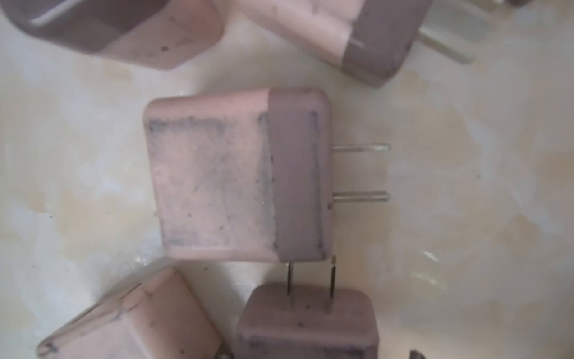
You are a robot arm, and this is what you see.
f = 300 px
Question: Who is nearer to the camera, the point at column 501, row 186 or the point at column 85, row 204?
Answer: the point at column 501, row 186

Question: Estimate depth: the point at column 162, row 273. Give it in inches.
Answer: 4.1 in

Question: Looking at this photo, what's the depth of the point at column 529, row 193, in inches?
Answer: 3.5 in

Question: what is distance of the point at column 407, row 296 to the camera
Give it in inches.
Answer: 3.9 in

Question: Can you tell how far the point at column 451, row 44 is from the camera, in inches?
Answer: 3.5 in

